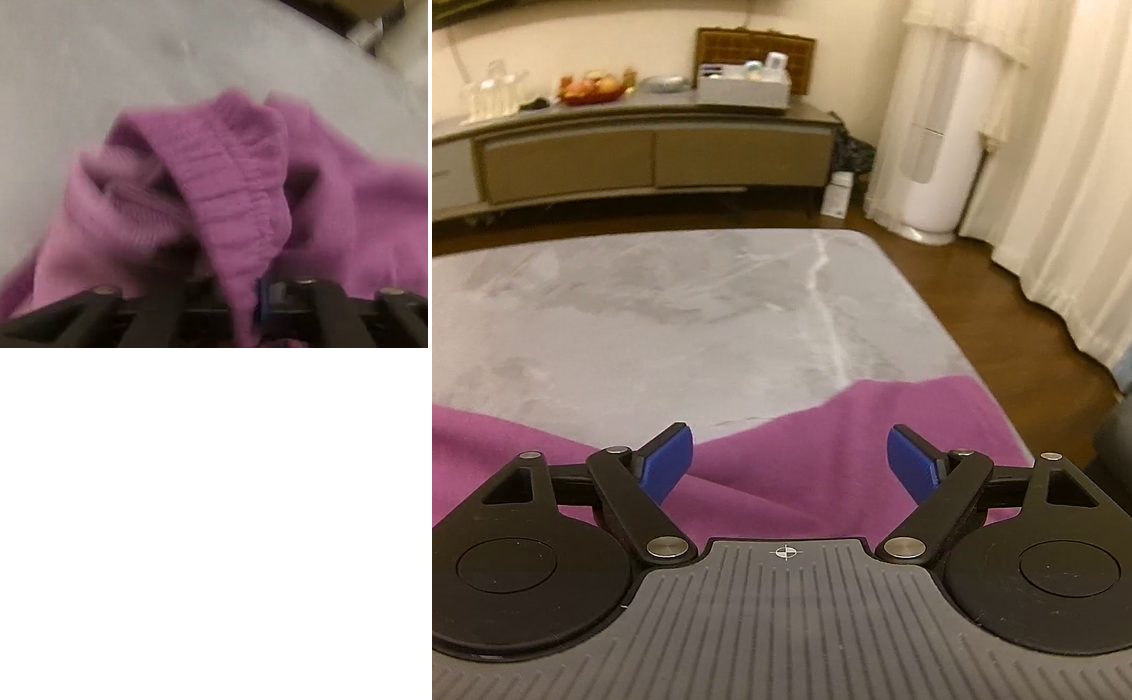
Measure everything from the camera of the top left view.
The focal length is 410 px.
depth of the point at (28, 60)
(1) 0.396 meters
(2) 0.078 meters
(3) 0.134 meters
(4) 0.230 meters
(4)

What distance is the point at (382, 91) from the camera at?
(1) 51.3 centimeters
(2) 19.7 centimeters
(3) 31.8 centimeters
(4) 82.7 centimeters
(1)

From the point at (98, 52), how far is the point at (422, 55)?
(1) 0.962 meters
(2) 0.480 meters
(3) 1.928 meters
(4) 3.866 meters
(3)

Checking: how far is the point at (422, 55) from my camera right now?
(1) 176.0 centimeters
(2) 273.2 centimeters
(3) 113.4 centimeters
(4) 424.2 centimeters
(1)

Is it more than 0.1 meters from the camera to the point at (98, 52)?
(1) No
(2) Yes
(2)

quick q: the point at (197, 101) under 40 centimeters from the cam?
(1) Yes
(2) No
(1)

